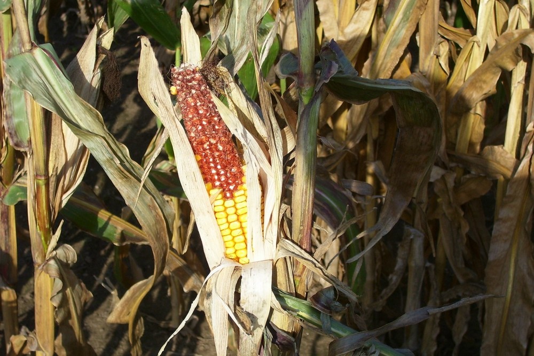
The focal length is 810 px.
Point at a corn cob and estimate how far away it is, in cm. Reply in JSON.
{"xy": [214, 158], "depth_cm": 67.7}
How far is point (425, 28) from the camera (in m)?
0.91
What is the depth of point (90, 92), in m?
0.77
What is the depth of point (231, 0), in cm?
74.8
